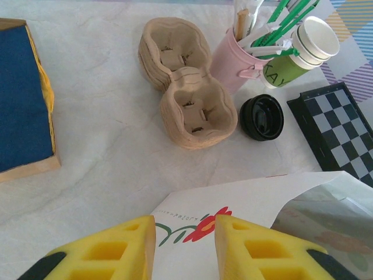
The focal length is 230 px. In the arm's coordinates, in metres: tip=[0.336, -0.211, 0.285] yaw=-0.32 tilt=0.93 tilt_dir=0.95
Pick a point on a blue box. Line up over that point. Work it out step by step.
Blue box: at (23, 99)
Spot straight below the gripper: (113, 238)
Offset right in the image ≈ -0.140 m
Offset up in the image ≈ 0.168 m
Image right, in the arm's axes = (cos(yaw), sin(yaw)) = (cos(-0.32), sin(-0.32)) = (0.949, -0.315)
Image up, in the arm's axes = (-sin(yaw), cos(yaw)) = (0.315, 0.949)
Move = offset right × image right + offset up × image up = -0.140 × (0.949, -0.315) + 0.168 × (0.315, 0.949) = (-0.080, 0.204) m
Target = tip + move = (0.336, -0.211) + (-0.080, 0.204) = (0.256, -0.007) m
Length of the move = √((-0.080)² + 0.204²) = 0.219 m
Lined up to begin with (within 0.02 m)? 0.219 ≥ 0.02, so no
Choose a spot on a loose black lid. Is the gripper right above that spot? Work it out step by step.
Loose black lid: at (262, 116)
Spot straight below the gripper: (113, 238)
Offset right in the image ≈ 0.259 m
Offset up in the image ≈ 0.224 m
Image right, in the arm's axes = (cos(yaw), sin(yaw)) = (cos(-0.32), sin(-0.32)) = (0.949, -0.315)
Image up, in the arm's axes = (-sin(yaw), cos(yaw)) = (0.315, 0.949)
Move = offset right × image right + offset up × image up = 0.259 × (0.949, -0.315) + 0.224 × (0.315, 0.949) = (0.316, 0.131) m
Target = tip + move = (0.336, -0.211) + (0.316, 0.131) = (0.652, -0.080) m
Length of the move = √(0.316² + 0.131²) = 0.342 m
Lined up (within 0.02 m)? 0.342 ≥ 0.02, so no
